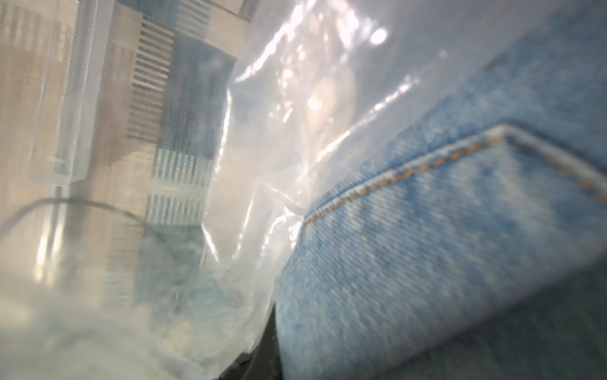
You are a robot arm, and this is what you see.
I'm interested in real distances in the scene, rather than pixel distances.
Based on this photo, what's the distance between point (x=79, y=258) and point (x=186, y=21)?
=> about 577 mm
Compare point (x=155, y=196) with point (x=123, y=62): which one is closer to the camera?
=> point (x=123, y=62)
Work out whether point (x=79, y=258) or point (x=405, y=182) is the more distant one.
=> point (x=79, y=258)
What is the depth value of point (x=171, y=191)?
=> about 570 mm
